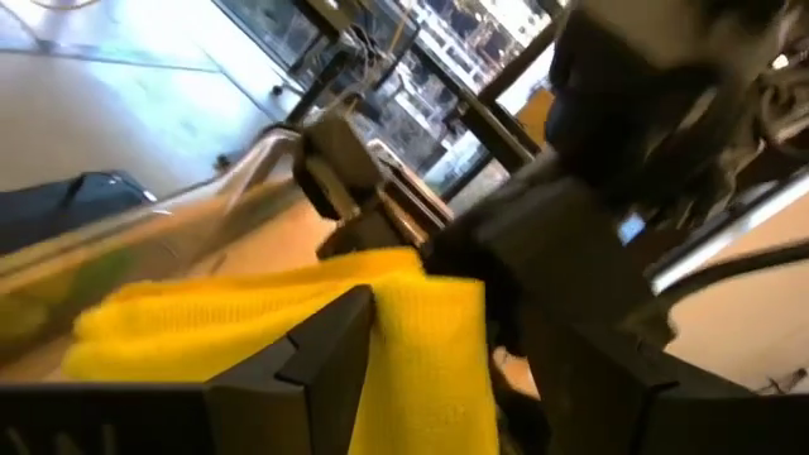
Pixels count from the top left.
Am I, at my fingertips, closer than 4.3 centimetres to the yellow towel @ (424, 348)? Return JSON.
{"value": true}
